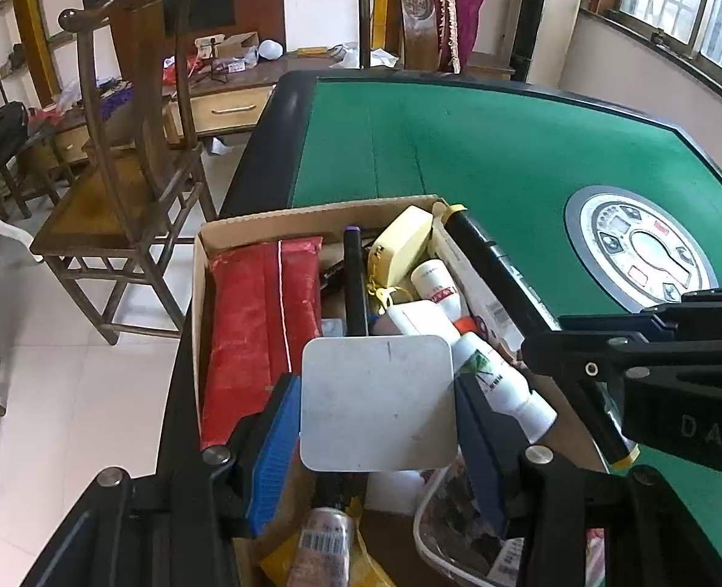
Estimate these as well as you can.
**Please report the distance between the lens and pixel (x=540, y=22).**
136.8 cm

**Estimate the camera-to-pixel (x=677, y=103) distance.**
99.9 cm

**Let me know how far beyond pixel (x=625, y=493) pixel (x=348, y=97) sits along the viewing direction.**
46.7 cm

